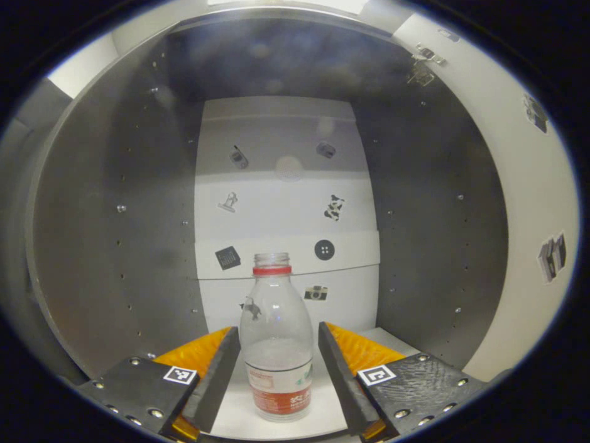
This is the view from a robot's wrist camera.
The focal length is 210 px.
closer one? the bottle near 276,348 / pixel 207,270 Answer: The bottle near 276,348 and pixel 207,270 differ in depth, and the closer of them is the bottle near 276,348.
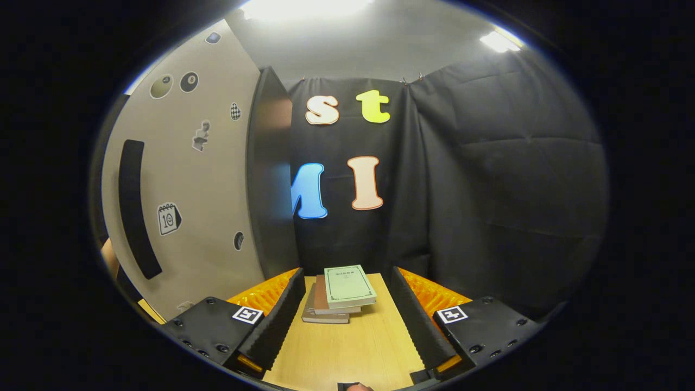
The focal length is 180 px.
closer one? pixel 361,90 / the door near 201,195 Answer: Pixel 361,90 and the door near 201,195 differ in depth, and the closer of them is the door near 201,195.
